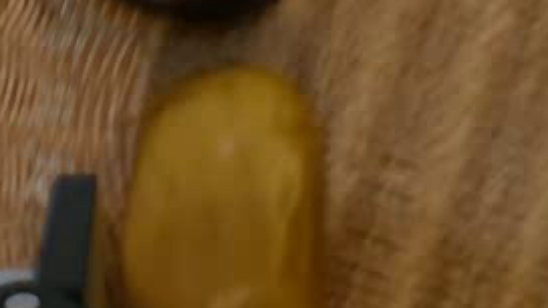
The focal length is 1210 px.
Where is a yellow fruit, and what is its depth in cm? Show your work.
Location: (224, 200)
Edges: (125, 226), (319, 226)
Span in the image = 319 - 125 = 194 px
Actual span: about 5.5 cm
Depth = focal length * actual span / span in the image = 1210 * 5.5 / 194 = 34.3 cm
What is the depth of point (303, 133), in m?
0.345
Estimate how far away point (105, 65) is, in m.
0.400
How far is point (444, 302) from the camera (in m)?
0.360
